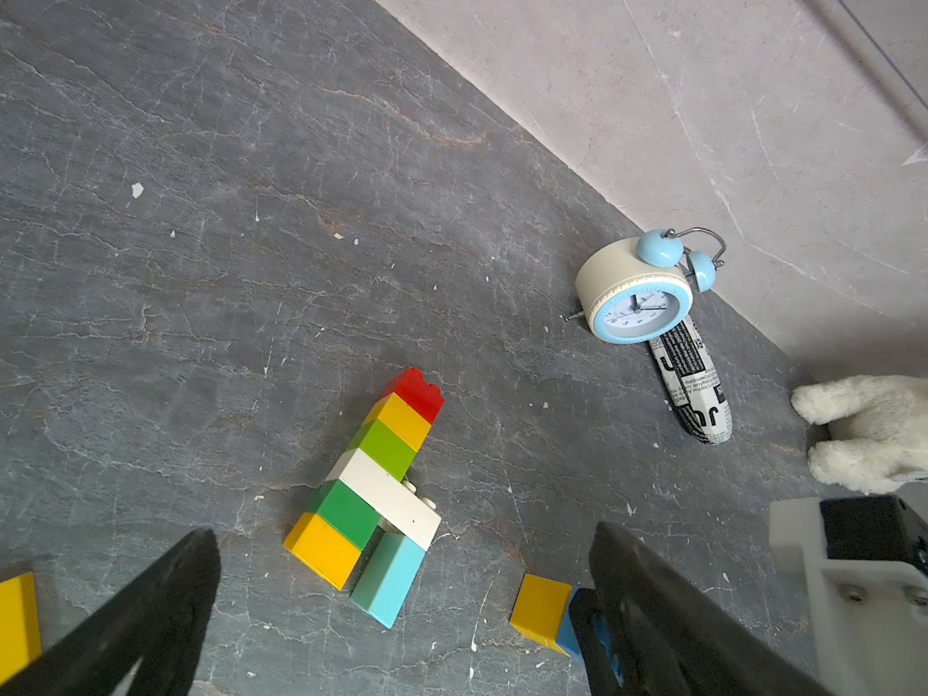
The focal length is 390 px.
Out of the yellow brick @ [316, 544] and the alarm clock, the wider one in real life is the alarm clock.
In this photo, the way the alarm clock must go, left or right, to reach the light blue brick @ [390, 573] is left.
Judged by distance to the camera, the alarm clock versus the light blue brick @ [390, 573] is farther.
compared to the yellow brick @ [316, 544], the alarm clock is more to the right in this shot.
Pushing the alarm clock to the yellow brick @ [316, 544] moves it, in depth from the camera, closer
For the yellow brick @ [316, 544] versus the alarm clock in the camera frame, the vertical direction is down.
Along the image's vertical axis, the light blue brick @ [390, 573] is displaced from the alarm clock in this direction: down.
